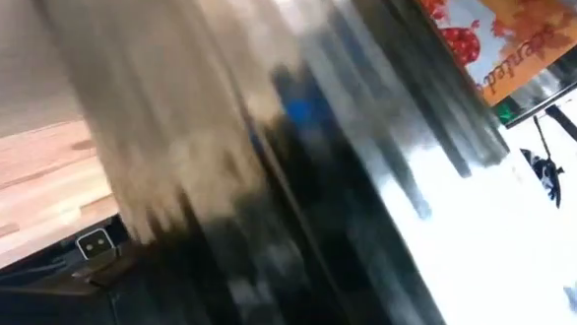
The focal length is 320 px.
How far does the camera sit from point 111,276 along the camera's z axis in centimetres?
6.1

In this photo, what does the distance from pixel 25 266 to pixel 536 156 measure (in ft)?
2.677

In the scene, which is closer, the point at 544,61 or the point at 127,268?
the point at 127,268

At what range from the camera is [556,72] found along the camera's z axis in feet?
0.384

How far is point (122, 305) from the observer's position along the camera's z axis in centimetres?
6.2

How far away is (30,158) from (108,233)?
10.03 inches

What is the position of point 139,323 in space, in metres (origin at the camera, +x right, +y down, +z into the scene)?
(-0.032, 0.034, 0.068)

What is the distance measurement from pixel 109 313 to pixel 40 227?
0.532 m

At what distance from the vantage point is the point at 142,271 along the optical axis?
69 mm

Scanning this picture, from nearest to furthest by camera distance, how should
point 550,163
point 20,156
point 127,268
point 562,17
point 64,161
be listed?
point 127,268
point 562,17
point 20,156
point 64,161
point 550,163

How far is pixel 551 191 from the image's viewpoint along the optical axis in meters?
0.462

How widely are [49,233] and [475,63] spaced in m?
0.601

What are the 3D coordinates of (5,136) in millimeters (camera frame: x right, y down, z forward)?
(-251, -23, 288)

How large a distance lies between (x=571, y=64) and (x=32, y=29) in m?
0.306

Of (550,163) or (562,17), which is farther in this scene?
(550,163)

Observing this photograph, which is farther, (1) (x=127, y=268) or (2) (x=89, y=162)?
(2) (x=89, y=162)

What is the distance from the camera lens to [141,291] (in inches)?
2.70

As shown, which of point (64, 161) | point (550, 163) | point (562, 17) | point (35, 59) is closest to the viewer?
point (562, 17)

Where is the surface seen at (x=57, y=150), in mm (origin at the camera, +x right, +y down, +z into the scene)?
(-249, -13, 348)

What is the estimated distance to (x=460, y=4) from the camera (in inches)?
5.10

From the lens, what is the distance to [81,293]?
0.052m

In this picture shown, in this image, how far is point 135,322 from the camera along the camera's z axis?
0.066 m
